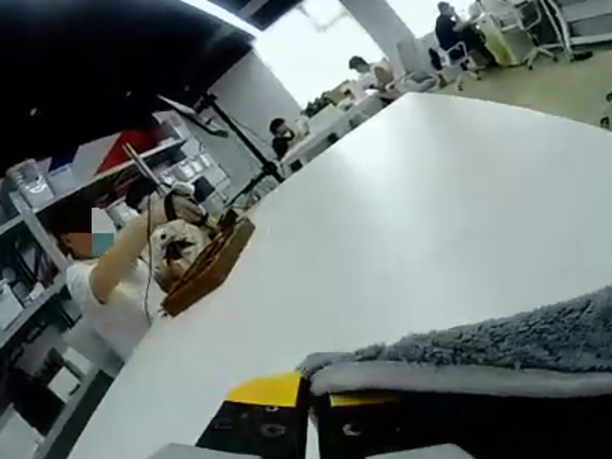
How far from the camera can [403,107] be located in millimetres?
1048

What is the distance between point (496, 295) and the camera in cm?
19.5

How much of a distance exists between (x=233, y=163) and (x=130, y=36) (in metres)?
2.505

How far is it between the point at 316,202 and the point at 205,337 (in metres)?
0.423

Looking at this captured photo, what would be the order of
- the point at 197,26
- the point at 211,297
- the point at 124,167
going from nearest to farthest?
the point at 211,297 < the point at 124,167 < the point at 197,26

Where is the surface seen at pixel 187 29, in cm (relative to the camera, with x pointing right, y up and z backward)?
(-170.8, 286.9, -366.2)

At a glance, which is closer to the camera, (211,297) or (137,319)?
(211,297)

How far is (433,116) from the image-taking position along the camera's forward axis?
687mm

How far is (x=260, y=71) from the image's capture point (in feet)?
16.625

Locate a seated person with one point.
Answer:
(116, 285)

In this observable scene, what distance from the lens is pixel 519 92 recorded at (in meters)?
2.539

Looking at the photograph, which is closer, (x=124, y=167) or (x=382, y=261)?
(x=382, y=261)

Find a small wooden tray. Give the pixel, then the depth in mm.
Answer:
(206, 270), 837 mm

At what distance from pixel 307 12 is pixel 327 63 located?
1.065 metres

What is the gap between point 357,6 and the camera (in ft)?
15.026

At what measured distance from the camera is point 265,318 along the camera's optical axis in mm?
452

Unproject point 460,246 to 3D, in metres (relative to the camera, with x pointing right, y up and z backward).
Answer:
(0.144, -0.015, -0.270)

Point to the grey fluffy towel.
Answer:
(605, 330)

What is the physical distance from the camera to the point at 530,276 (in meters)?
0.182

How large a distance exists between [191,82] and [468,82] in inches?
180.28
